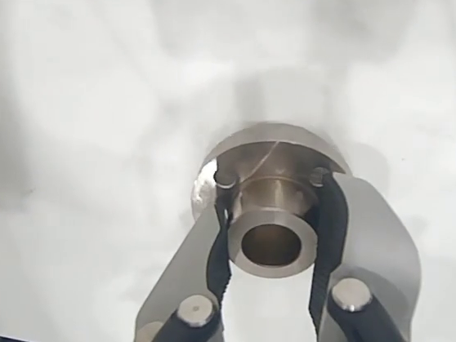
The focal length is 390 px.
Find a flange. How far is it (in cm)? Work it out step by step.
Location: (271, 164)
Edge pixels: (237, 265), (291, 125)
Size in pixels = √((291 − 237)² + (265 − 125)²) = 150 px
Actual size ≈ 4.9 cm
Distance from the camera = focal length × actual size / size in pixels = 390 × 4.9 / 150 = 12.7 cm
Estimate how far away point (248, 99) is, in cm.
11.9
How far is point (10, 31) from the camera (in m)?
0.11
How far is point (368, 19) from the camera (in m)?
0.10
